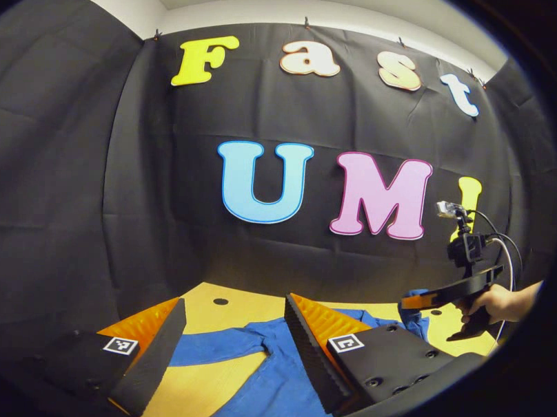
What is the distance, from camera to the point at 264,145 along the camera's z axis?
28.91 inches

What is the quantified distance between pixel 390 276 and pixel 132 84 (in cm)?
133.9

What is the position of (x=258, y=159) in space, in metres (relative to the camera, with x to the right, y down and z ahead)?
(-0.065, -0.191, 0.744)

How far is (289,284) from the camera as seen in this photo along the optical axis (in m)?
0.813

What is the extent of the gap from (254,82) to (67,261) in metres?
0.997

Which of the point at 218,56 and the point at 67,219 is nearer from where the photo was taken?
the point at 67,219

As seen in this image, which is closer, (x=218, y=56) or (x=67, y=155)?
(x=67, y=155)

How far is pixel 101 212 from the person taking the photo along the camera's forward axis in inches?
23.92

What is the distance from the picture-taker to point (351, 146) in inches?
27.88

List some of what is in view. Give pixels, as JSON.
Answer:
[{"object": "blue jacket", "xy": [274, 376]}]

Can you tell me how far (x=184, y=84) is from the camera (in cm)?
69.2

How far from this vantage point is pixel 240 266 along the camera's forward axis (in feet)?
2.728

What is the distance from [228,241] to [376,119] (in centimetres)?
76.0

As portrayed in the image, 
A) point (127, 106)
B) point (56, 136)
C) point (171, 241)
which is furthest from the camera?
point (171, 241)

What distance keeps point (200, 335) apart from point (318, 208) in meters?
0.578

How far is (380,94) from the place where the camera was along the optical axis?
0.668 meters

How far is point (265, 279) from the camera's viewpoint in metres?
0.825

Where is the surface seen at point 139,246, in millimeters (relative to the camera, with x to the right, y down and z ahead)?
(-555, 182, 755)
